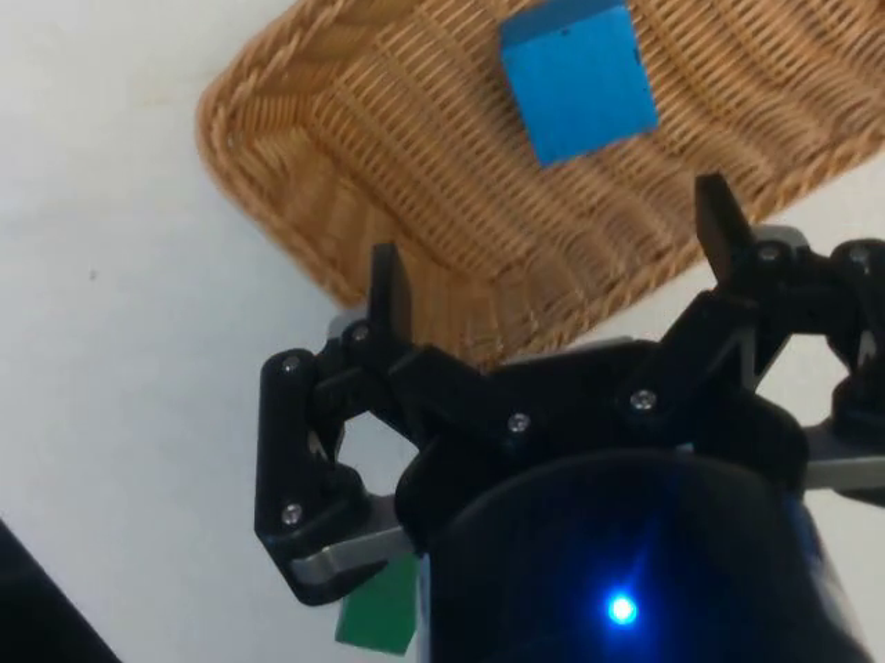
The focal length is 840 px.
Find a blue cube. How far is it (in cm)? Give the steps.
Location: (570, 51)
Edge pixels: (515, 94), (638, 53)
Size in the image = sqrt((638 - 515)**2 + (94 - 53)**2) = 130 px
Actual size ~ 4.9 cm
Distance = focal length * actual size / size in the image = 840 * 4.9 / 130 = 31.7 cm
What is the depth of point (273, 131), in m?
0.382
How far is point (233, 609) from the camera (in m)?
0.635
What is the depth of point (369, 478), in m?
0.550
